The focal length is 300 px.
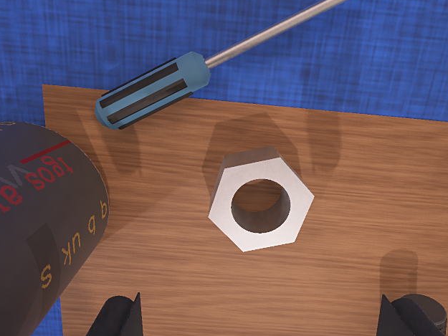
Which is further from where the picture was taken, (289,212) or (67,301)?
(67,301)

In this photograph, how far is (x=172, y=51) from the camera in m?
0.126

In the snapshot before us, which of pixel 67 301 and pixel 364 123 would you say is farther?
pixel 67 301

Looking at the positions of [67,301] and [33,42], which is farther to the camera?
[67,301]

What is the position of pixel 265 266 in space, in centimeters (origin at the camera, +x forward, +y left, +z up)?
(15.7, -2.2, -5.1)

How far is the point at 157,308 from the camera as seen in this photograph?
165mm

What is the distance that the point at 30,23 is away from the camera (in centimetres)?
12.2

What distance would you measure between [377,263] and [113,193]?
0.138 meters

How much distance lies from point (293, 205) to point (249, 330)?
0.293 feet

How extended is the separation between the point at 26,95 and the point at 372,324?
0.209 meters

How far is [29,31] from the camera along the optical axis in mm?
123

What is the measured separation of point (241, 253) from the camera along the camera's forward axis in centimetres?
15.4

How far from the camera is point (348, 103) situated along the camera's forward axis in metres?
0.132

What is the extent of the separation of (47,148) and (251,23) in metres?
0.094

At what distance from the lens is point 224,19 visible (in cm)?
12.2

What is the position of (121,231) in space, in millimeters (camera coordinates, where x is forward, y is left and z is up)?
(151, 50, -31)

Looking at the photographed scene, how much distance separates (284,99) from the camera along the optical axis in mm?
131
